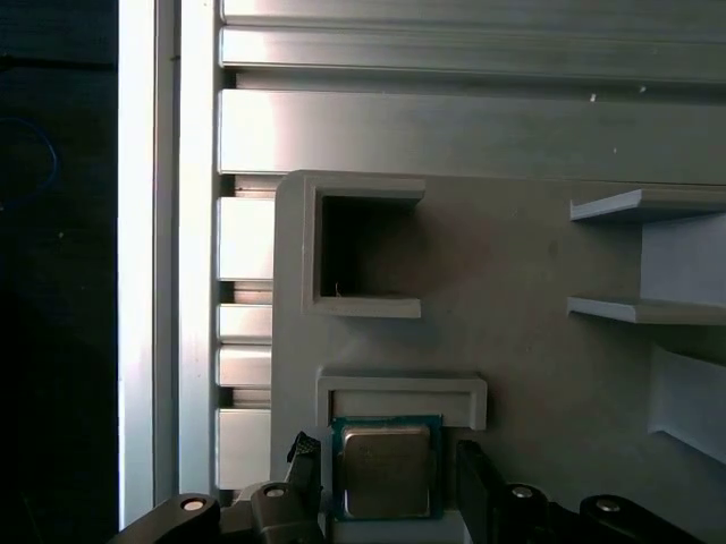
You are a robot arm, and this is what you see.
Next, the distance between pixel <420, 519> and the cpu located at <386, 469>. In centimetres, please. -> 2.4 cm
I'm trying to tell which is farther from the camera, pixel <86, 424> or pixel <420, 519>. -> Pixel <86, 424>
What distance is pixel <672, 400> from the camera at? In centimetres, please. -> 16.0 cm
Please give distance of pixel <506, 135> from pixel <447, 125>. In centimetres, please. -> 2.3 cm
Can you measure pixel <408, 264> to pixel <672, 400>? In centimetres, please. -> 10.7 cm
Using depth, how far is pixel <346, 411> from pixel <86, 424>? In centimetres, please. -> 109.7 cm
